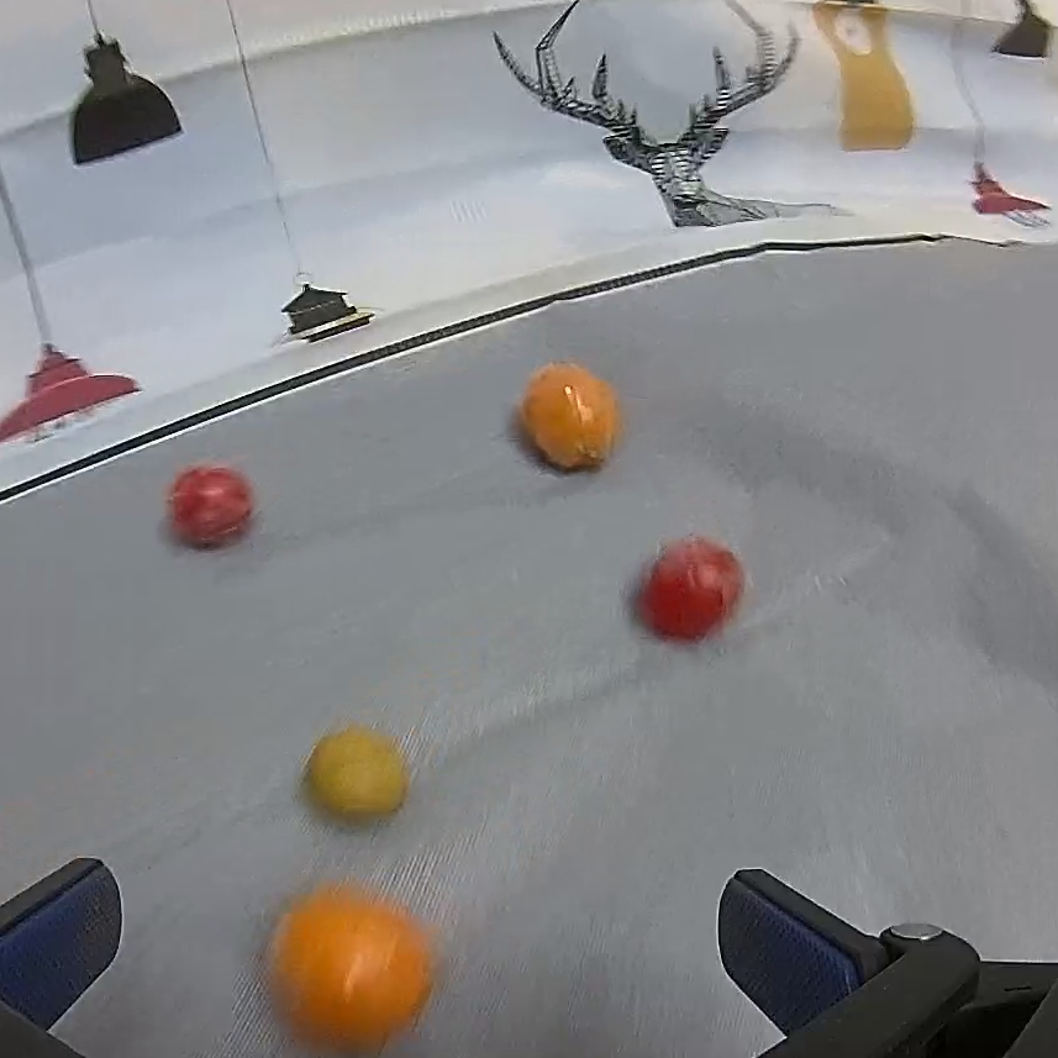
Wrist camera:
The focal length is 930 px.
Sweeping your gaze down the frame from its upper edge, which would you notice first, the large orange seen at [353, 979] or the yellow fruit seen at [357, 775]?
1) the yellow fruit 2) the large orange
Answer: 1
If the camera were pointing due north, would the small orange fruit seen at [567, 415] be east or west of the yellow fruit seen at [357, 775]?
1) west 2) east
Answer: 2
A person stands across from the camera looking straight at it. To that person, is the small orange fruit seen at [567, 415] on the right or left side of the yellow fruit seen at [357, 775]?
1) left 2) right
Answer: 1
Starting a slow upward pan at the bottom of the picture, which would a viewer see before the other: the yellow fruit seen at [357, 775] or the large orange seen at [353, 979]?
1) the large orange 2) the yellow fruit
Answer: 1
With pixel x increasing to the right, is the image centre's x minus the large orange seen at [353, 979]'s x-coordinate negative or positive?
1) positive 2) negative
Answer: 1
